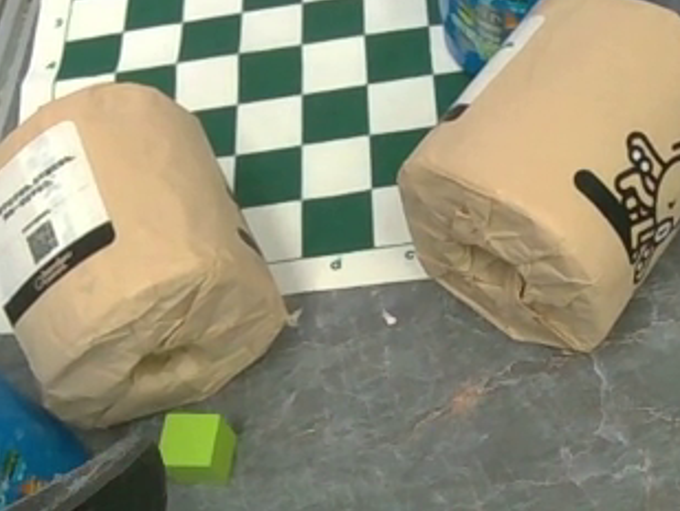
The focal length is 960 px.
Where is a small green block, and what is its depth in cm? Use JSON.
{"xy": [199, 437], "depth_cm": 41.1}
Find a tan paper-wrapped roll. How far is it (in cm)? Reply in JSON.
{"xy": [555, 179], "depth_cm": 36.1}
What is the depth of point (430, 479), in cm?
41.5
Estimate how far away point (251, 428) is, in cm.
43.7
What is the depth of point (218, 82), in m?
0.54
